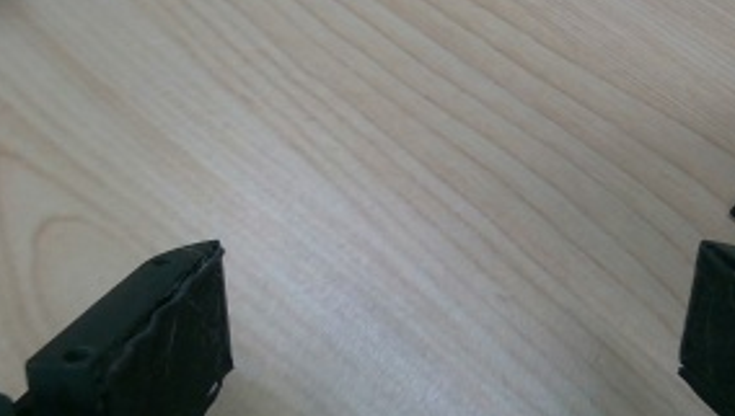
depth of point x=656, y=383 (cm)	11.1
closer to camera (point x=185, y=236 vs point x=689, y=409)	point x=689, y=409
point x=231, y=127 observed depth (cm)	15.3
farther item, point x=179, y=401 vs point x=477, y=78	point x=477, y=78
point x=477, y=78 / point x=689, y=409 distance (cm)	9.8
